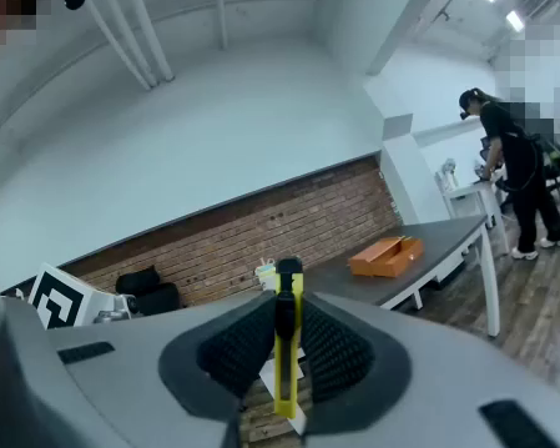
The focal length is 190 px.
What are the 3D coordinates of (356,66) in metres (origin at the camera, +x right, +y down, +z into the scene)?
(0.752, -1.534, 1.400)

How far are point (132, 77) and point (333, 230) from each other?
8.138 feet

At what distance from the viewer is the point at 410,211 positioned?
57.82 inches

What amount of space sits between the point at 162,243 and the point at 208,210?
46.1cm

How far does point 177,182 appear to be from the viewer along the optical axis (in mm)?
1299

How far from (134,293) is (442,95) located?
4166mm

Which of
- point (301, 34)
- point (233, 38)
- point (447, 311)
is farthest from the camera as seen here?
point (301, 34)

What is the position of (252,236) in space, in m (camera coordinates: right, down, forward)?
(-0.213, 0.098, 1.460)

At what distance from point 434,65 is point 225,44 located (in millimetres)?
3270

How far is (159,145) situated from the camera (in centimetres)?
130.3

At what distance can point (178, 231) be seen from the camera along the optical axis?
1.396 metres

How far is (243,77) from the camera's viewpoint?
4.714 ft

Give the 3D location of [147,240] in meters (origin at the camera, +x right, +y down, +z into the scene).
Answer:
(-1.062, 0.152, 1.360)

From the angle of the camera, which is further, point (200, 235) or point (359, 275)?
point (200, 235)

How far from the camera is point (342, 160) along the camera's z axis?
4.817ft

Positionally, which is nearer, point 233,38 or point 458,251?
point 458,251

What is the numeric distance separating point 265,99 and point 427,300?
228.2 centimetres

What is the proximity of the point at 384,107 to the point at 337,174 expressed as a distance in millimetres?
743

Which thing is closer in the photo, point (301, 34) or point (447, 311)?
point (447, 311)

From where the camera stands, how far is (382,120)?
1344mm

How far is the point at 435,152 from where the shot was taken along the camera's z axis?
5.889 ft

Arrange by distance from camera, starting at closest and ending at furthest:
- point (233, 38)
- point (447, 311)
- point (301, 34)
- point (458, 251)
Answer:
point (458, 251)
point (447, 311)
point (233, 38)
point (301, 34)

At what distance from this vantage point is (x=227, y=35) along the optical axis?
136.8 centimetres
